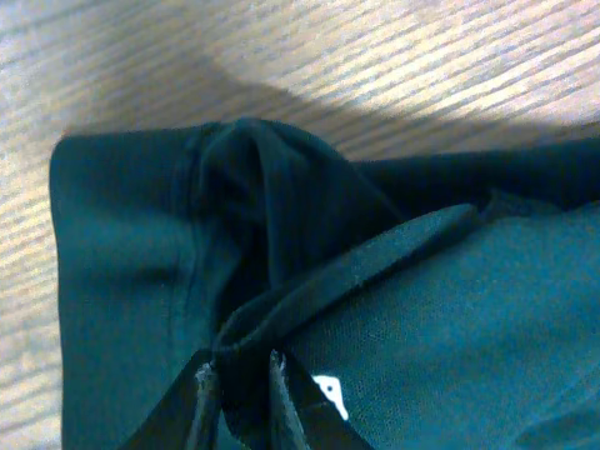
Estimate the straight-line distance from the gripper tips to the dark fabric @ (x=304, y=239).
Estimated at 70 mm.
